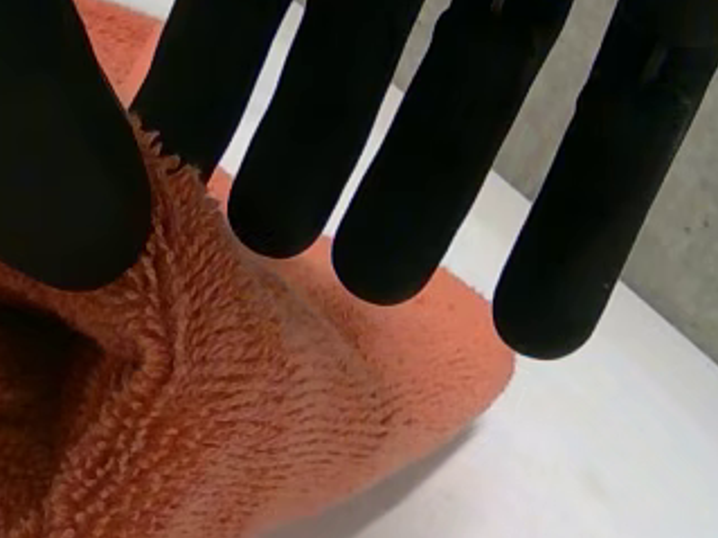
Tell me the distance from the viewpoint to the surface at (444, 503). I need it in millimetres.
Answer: about 251 millimetres
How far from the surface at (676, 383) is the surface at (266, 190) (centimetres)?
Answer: about 41 centimetres
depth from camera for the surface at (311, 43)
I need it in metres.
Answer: about 0.14 metres
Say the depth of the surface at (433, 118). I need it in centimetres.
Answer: about 14 centimetres
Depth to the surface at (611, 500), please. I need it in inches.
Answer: about 12 inches
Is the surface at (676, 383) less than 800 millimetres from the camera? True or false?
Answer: true
